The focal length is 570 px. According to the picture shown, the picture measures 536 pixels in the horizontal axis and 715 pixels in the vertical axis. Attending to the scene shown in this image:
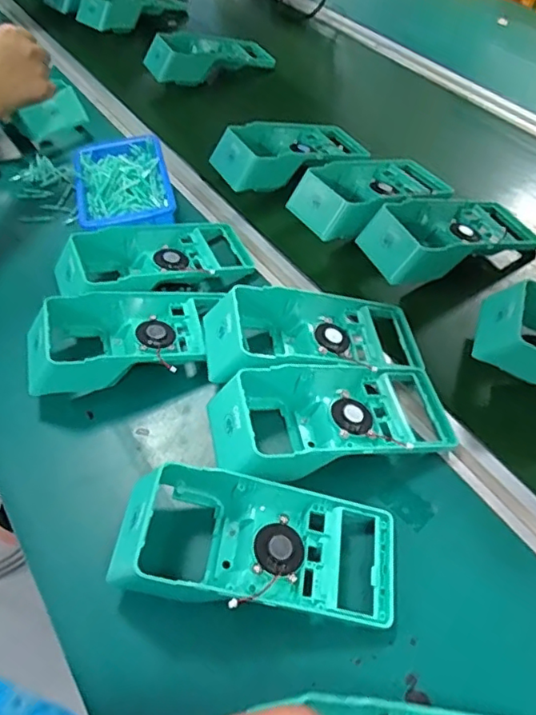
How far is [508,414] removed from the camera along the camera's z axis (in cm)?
48.3

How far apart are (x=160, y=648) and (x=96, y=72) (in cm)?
95.7

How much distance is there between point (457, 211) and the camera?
62.2cm

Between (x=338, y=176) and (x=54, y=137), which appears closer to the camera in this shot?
(x=338, y=176)

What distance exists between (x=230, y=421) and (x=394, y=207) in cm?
29.8

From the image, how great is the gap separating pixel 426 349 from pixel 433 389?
0.165 ft

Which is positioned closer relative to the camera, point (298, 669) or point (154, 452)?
point (298, 669)

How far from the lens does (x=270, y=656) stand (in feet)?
1.193

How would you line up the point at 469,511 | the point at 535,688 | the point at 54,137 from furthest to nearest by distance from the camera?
1. the point at 54,137
2. the point at 469,511
3. the point at 535,688

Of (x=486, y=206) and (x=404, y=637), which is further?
(x=486, y=206)

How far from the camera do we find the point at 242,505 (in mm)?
411

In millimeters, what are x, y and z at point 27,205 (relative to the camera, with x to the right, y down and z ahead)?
(-292, -184, 690)

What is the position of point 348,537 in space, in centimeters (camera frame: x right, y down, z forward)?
(5.8, 13.1, 41.3)

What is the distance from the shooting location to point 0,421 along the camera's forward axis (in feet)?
1.629

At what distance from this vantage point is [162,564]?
15.67 inches

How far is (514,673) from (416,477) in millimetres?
140

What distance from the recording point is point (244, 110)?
0.917m

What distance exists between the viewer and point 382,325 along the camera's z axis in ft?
1.737

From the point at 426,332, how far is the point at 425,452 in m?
0.140

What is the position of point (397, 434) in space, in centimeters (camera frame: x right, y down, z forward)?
(10.1, 6.0, 44.4)

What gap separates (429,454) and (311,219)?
0.280 metres

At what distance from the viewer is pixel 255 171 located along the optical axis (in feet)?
2.119

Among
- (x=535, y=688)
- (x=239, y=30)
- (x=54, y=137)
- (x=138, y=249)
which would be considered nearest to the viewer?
(x=535, y=688)
